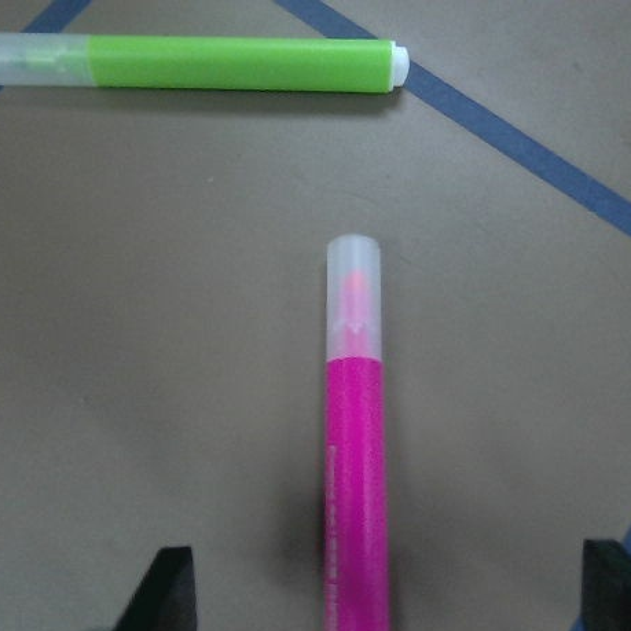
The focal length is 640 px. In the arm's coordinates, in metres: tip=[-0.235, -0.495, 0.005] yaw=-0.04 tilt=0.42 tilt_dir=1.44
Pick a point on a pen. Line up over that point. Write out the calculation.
Pen: at (8, 58)
Spot straight below the gripper: (382, 559)
Offset right in the picture: about -0.110 m
Offset up in the picture: about 0.145 m
Picture right, in the arm's axes = (cos(yaw), sin(yaw)) = (cos(-0.04), sin(-0.04)) = (0.999, -0.040)
Picture up, in the arm's axes = (-sin(yaw), cos(yaw)) = (0.040, 0.999)
Move = offset right * picture right + offset up * picture up = -0.110 * (0.999, -0.040) + 0.145 * (0.040, 0.999) = (-0.104, 0.149) m
Target = tip + move = (-0.235, -0.495) + (-0.104, 0.149) = (-0.339, -0.346) m
Length of the move = sqrt((-0.104)^2 + 0.149^2) = 0.182 m
Lined up before moving (within 0.02 m)? 0.182 >= 0.02, so no
